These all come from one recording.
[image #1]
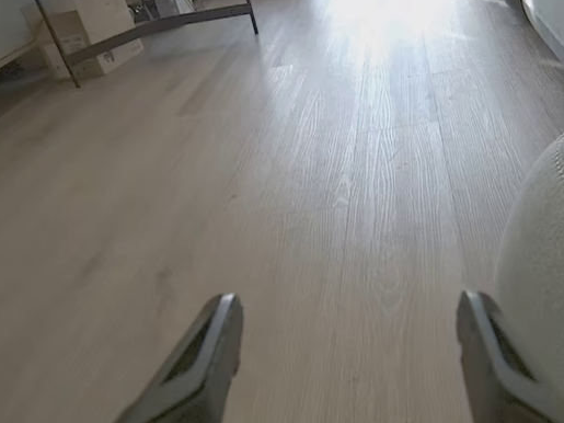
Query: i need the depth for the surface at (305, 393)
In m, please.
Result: 0.63 m
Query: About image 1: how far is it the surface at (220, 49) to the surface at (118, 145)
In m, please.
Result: 0.76 m
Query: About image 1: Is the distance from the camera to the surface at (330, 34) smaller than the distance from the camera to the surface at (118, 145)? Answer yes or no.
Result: no
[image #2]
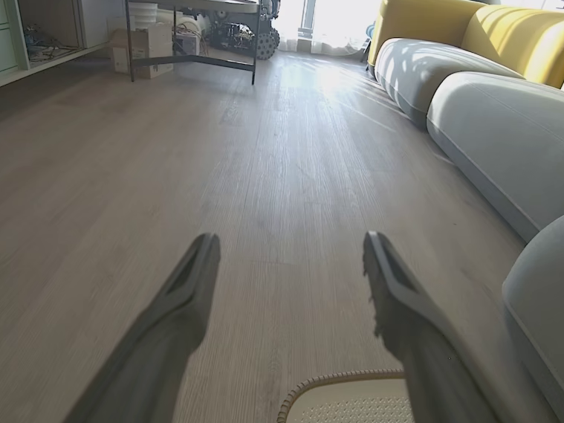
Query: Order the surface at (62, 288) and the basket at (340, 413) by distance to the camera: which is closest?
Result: the basket at (340, 413)
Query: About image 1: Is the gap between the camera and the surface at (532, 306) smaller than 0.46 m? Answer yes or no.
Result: yes
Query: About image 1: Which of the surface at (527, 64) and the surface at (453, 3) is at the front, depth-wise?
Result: the surface at (527, 64)
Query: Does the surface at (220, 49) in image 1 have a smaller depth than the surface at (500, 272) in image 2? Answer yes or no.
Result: no
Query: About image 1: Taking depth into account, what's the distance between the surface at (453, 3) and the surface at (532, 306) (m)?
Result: 1.80 m
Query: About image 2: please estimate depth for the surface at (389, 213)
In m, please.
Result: 1.14 m
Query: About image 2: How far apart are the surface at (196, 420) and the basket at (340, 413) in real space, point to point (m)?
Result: 0.23 m
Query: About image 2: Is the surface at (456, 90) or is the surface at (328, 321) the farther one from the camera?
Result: the surface at (456, 90)
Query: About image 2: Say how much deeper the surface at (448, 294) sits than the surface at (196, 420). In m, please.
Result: 0.29 m
